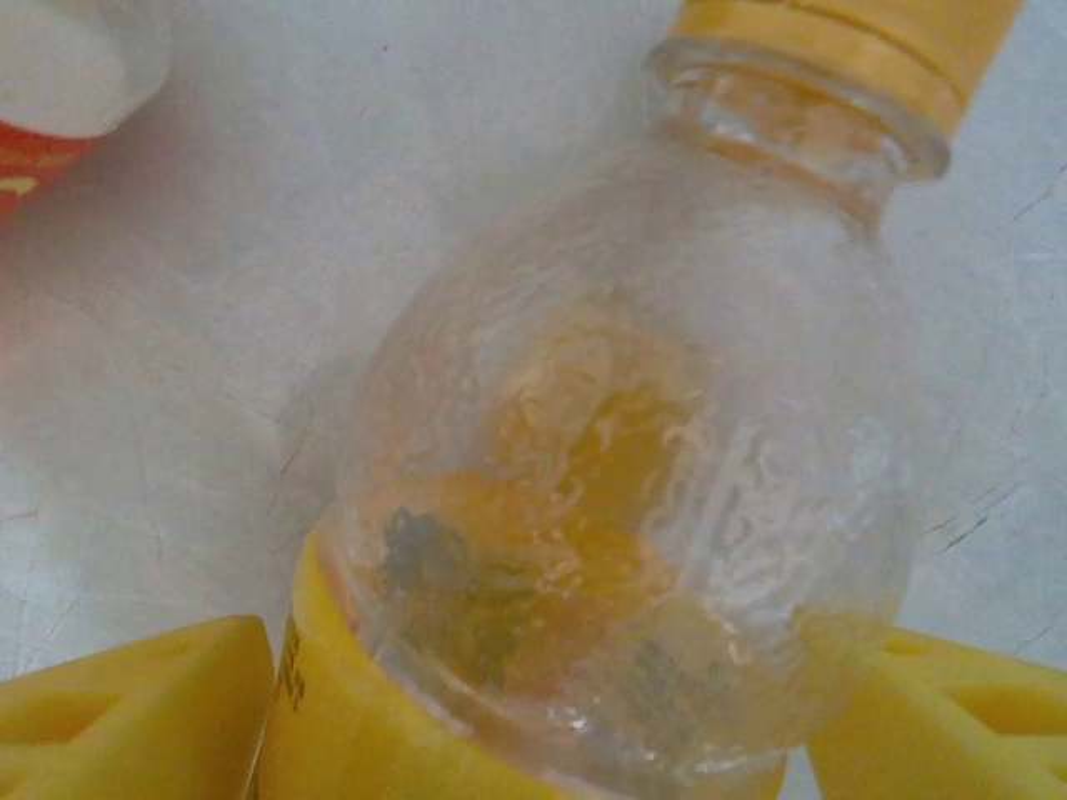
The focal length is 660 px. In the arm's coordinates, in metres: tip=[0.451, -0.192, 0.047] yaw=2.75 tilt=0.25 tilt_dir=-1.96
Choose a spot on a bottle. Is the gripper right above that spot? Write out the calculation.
Bottle: at (612, 542)
Going straight down, the gripper lands at: (528, 567)
Error right in the image ≈ 0.007 m
Error up in the image ≈ 0.027 m
Image right, in the arm's axes = (cos(yaw), sin(yaw)) = (cos(2.75), sin(2.75)) = (-0.924, 0.382)
Image up, in the arm's axes = (-sin(yaw), cos(yaw)) = (-0.382, -0.924)
Move = error right × image right + error up × image up = 0.007 × (-0.924, 0.382) + 0.027 × (-0.382, -0.924) = (-0.017, -0.022) m
Goal = tip + move = (0.451, -0.192) + (-0.017, -0.022) = (0.434, -0.214) m
Length of the move = √((-0.017)² + (-0.022)²) = 0.028 m
Lined up (within 0.02 m)? 0.028 ≥ 0.02, so no
